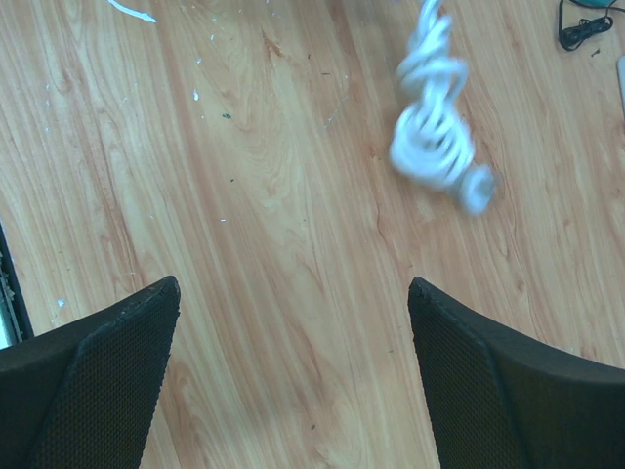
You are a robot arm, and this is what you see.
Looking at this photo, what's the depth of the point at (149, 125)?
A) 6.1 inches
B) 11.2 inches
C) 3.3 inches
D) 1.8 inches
B
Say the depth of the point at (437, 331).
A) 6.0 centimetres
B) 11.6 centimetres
B
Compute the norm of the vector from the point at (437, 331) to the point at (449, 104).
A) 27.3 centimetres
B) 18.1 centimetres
A
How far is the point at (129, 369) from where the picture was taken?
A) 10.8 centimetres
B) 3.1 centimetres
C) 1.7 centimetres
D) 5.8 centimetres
A
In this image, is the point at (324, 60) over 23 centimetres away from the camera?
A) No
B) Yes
B
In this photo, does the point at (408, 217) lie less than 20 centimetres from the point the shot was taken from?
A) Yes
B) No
B
